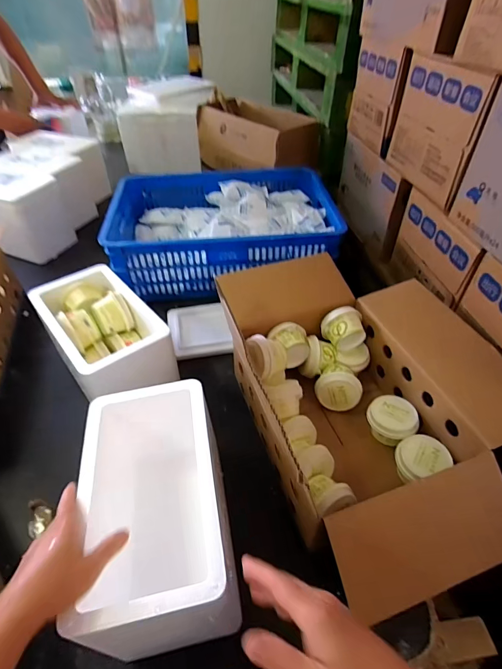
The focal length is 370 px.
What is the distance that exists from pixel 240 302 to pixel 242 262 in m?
0.221

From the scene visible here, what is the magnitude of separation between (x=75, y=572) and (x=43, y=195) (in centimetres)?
100.1

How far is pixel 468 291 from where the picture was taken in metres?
0.712

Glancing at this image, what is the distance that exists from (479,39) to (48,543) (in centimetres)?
93.2

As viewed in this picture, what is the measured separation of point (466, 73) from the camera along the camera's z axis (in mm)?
645

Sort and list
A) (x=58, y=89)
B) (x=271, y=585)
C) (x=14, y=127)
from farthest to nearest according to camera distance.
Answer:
1. (x=58, y=89)
2. (x=14, y=127)
3. (x=271, y=585)

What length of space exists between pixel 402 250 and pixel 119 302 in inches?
26.42

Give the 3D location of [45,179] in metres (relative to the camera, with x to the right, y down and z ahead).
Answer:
(-0.588, -0.443, 1.055)

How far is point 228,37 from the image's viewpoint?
1.734 meters

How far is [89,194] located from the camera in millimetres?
1232

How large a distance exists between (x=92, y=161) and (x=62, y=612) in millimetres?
1288

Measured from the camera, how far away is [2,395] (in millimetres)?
704

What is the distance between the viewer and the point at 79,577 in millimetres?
362

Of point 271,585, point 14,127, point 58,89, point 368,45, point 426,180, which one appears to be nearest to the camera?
point 271,585

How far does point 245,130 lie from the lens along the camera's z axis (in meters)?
1.251

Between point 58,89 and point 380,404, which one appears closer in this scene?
point 380,404

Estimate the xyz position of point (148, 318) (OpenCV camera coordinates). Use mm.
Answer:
(-193, -30, 692)

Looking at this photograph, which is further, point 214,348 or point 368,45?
point 368,45

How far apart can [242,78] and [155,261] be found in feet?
4.770

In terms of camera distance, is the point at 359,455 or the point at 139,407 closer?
the point at 139,407

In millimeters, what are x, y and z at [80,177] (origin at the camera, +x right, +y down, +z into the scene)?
(-543, -499, 1174)

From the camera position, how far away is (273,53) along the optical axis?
172.0cm

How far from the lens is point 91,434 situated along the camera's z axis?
1.641 ft
